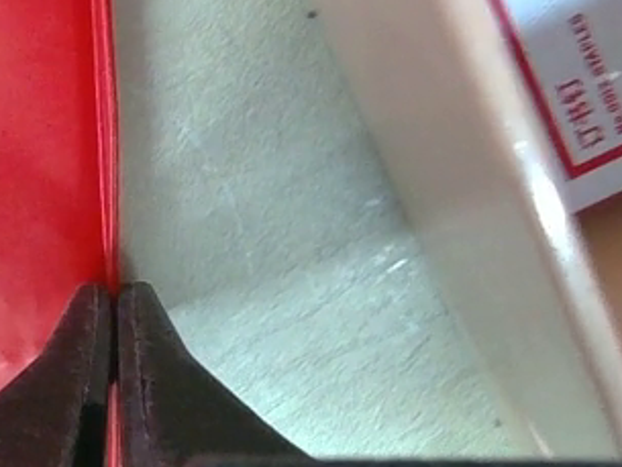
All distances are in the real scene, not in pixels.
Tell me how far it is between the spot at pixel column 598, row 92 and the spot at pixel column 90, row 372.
7.9 centimetres.

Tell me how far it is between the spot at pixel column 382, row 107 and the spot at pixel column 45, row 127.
5.2 centimetres.

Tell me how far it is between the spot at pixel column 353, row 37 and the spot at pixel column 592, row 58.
3.2 centimetres.

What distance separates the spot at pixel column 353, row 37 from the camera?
12.5 centimetres.

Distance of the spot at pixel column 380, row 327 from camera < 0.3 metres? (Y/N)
Y.

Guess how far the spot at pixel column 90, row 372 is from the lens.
10.1 centimetres.

